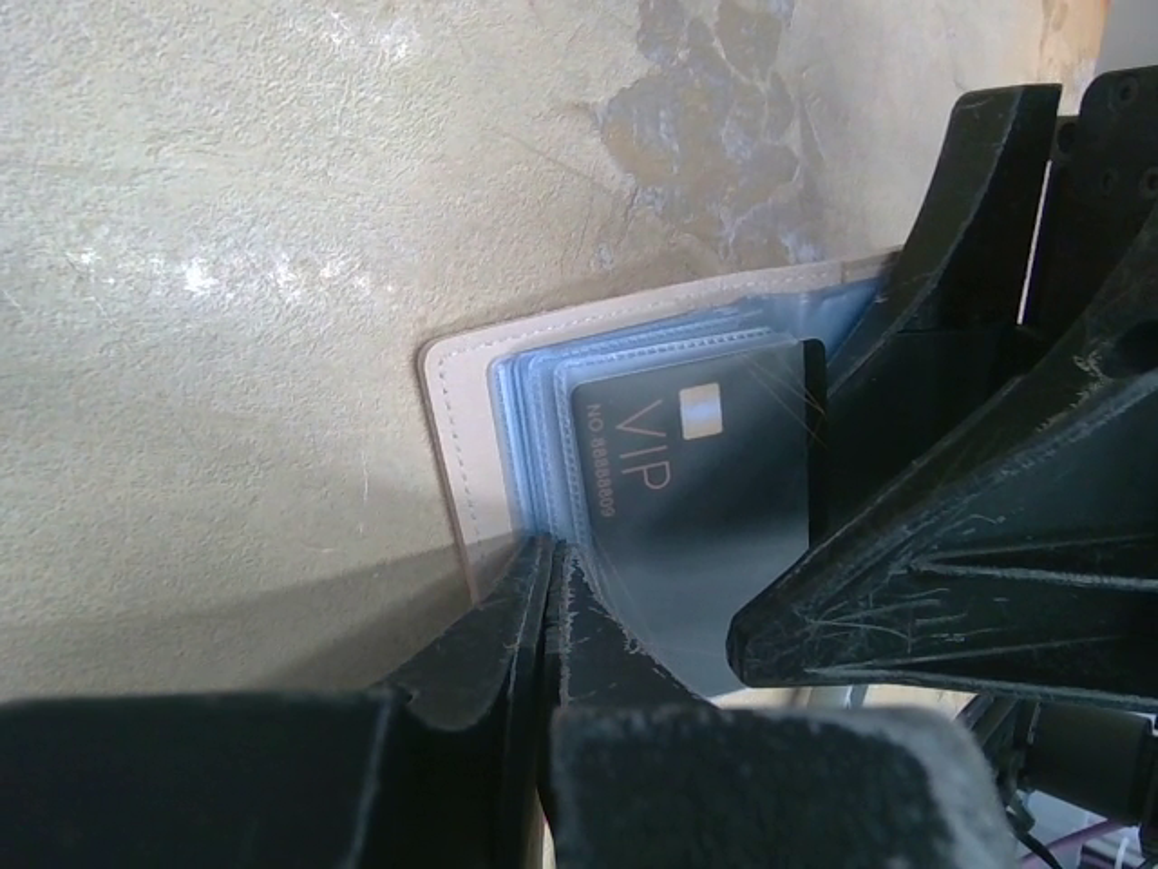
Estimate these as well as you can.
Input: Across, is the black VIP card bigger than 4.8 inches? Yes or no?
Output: No.
